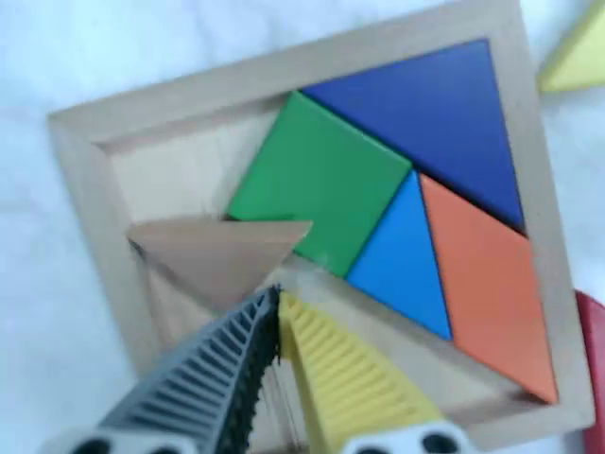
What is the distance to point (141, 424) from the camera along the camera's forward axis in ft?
0.265

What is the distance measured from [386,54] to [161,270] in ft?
0.241

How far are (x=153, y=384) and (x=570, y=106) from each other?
11.5 centimetres

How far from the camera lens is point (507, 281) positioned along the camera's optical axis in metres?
0.103

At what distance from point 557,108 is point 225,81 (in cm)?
8.0

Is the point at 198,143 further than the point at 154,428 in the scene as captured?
Yes

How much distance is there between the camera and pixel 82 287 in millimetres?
113

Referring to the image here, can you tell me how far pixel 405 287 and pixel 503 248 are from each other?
0.025 meters

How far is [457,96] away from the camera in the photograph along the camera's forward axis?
0.096 meters

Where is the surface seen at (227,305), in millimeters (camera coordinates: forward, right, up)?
(113, -17, -22)

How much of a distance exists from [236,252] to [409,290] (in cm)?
4.2

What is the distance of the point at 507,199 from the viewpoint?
10.0cm

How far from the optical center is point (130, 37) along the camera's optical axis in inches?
4.00

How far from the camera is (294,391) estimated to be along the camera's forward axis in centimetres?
11.5

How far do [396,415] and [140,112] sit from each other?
0.084 metres

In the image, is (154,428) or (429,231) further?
(429,231)

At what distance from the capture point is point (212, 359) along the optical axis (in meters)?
0.096

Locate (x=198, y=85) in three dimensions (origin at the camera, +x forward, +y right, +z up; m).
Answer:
(0.096, -0.021, 0.030)

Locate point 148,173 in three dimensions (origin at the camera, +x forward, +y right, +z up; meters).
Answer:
(0.103, -0.034, 0.012)

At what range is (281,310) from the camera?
0.114m

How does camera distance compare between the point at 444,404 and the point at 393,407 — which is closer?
the point at 393,407
